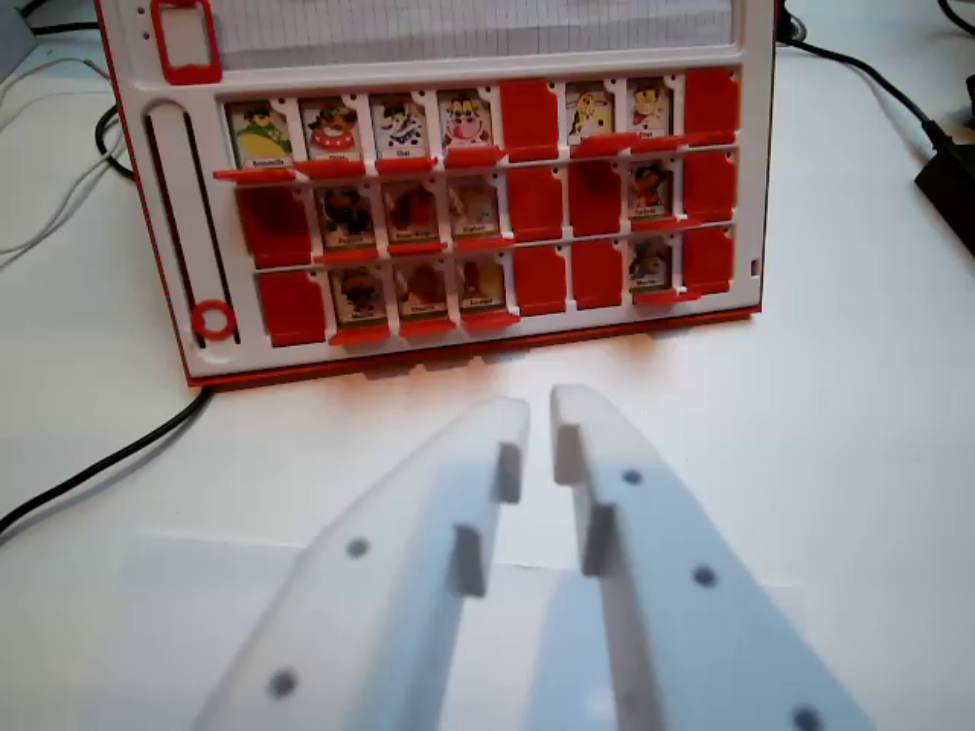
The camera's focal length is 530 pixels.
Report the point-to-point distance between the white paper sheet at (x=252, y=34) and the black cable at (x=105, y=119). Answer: 216 millimetres.
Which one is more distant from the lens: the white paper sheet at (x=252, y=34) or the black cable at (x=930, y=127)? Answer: The black cable.
